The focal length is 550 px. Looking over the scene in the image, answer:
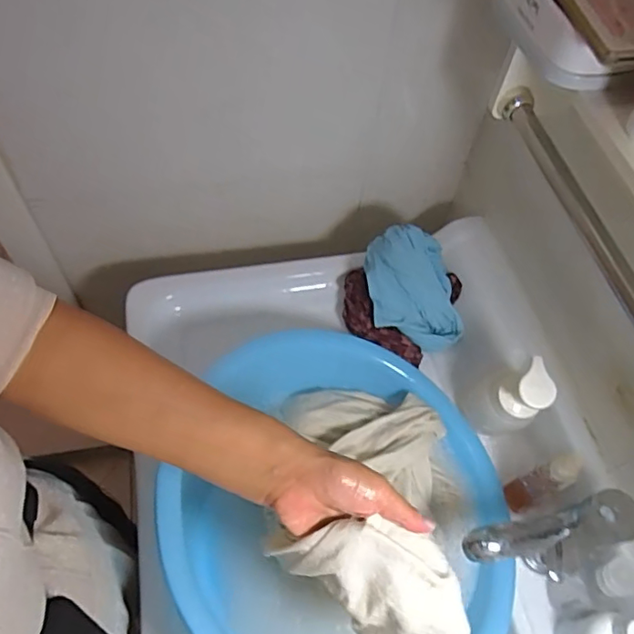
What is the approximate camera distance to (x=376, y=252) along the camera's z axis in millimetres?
691

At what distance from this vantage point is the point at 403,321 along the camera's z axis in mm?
676

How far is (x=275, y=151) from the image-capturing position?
31.41 inches

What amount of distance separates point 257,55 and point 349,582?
617mm

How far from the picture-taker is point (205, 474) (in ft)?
1.30

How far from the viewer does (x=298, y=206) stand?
33.05 inches

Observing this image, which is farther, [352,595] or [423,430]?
[423,430]

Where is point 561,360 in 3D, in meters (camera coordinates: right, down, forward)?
(0.289, 0.051, 0.654)

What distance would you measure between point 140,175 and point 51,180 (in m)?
0.11

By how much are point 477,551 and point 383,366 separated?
235 mm

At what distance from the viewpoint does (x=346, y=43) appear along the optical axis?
678 millimetres

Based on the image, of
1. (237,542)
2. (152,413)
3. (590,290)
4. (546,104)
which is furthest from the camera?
(590,290)

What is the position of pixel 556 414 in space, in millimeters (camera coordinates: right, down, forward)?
(267, 109, 618)

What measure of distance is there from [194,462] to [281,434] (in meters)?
0.06

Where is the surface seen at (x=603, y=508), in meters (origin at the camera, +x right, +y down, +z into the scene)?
(0.241, 0.161, 0.465)

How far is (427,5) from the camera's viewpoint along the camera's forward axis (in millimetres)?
596

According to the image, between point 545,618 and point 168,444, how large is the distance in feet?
1.46

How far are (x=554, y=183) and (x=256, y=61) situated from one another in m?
0.43

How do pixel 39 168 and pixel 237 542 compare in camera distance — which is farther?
pixel 39 168

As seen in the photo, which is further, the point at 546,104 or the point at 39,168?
the point at 39,168

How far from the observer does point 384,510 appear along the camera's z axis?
40.5cm

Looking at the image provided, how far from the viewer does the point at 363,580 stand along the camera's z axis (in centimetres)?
40.1

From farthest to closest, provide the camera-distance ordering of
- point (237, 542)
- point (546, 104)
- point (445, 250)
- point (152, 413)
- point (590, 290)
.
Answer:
point (445, 250) > point (590, 290) > point (237, 542) > point (546, 104) > point (152, 413)
